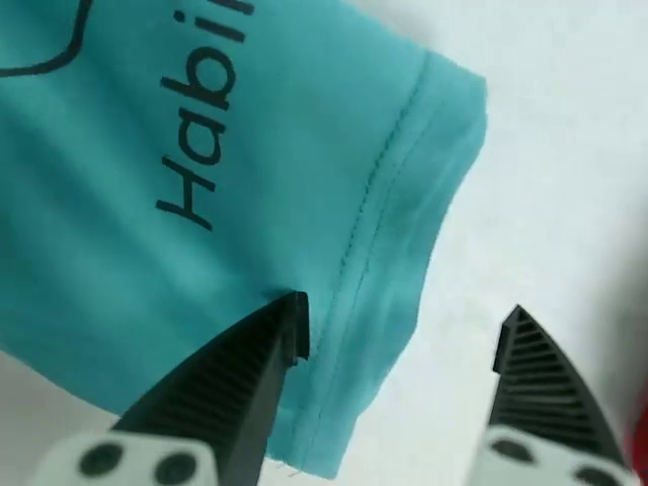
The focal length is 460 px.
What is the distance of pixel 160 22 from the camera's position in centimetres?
12.0

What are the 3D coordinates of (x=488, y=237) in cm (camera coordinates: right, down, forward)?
(5.2, -0.2, 15.3)

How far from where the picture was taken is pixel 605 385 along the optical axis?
0.169 metres

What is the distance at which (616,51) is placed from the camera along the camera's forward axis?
0.439 feet

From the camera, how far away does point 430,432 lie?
0.589 ft

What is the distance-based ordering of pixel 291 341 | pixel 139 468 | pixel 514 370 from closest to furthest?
pixel 139 468 → pixel 514 370 → pixel 291 341

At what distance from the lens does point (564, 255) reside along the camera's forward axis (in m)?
0.154

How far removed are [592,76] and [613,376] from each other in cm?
10.6

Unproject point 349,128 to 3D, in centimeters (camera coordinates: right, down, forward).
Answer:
(0.5, -3.2, 12.7)

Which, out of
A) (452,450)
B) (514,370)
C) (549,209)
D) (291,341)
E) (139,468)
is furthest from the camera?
(452,450)

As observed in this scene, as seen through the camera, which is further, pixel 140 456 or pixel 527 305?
pixel 527 305

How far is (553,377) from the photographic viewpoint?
96 millimetres

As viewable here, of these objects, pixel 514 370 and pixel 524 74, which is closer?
pixel 514 370

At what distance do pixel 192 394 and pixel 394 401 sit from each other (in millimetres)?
104

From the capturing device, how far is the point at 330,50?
0.395 feet

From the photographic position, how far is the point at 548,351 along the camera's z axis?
0.341ft

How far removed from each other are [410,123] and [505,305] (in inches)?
2.99

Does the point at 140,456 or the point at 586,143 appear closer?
the point at 140,456

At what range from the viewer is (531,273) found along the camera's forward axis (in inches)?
6.15

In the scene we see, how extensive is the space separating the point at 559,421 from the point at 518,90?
97 millimetres

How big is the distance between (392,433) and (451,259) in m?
0.076

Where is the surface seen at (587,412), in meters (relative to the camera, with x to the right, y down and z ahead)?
(0.048, 0.032, 0.086)

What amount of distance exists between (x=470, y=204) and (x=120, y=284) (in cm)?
11.5
